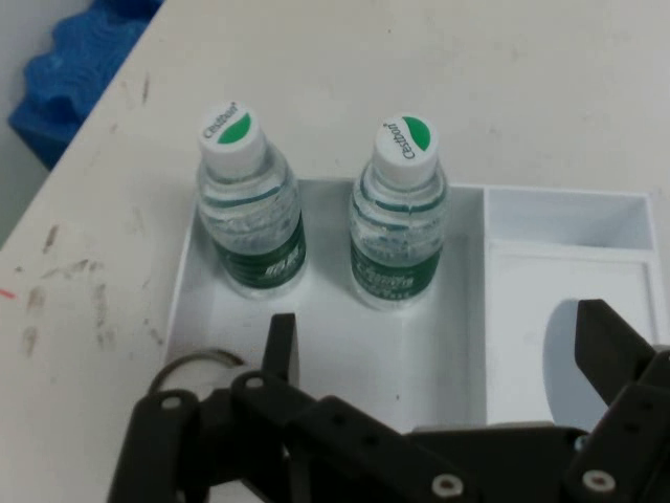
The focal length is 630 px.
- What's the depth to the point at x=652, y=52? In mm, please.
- roughly 545 millimetres
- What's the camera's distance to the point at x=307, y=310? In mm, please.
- roughly 460 millimetres
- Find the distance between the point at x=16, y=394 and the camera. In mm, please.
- roughly 448 millimetres
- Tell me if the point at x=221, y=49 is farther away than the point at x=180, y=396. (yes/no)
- yes
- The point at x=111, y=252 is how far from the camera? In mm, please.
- roughly 490 millimetres
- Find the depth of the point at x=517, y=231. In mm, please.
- roughly 452 millimetres
